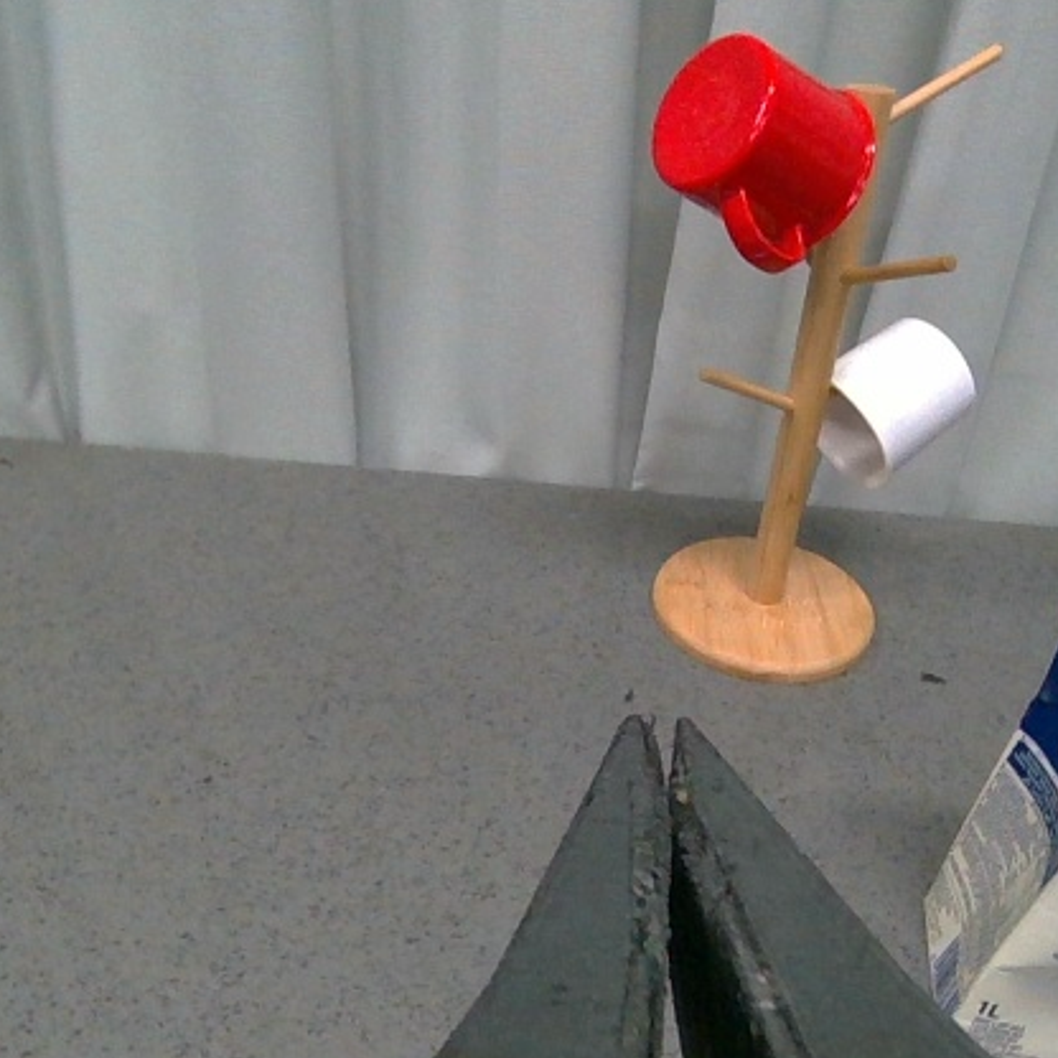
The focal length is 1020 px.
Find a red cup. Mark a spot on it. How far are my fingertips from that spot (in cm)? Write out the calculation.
Where the fingertips would meet: at (653, 752), depth ≈ 10.2 cm
Red cup: at (769, 146), depth ≈ 39.9 cm
Ahead = object depth − fingertip depth = 39.9 − 10.2 = 29.7 cm
Right of the fingertips ≈ 7.6 cm
Down from the fingertips ≈ -18.5 cm
Total distance = √(ahead² + right² + down²) = √(29.7² + 7.6² + (-18.5)²) = 35.8 cm
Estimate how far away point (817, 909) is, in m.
0.073
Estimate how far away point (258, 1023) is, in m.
0.373
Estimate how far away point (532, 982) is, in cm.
6.5
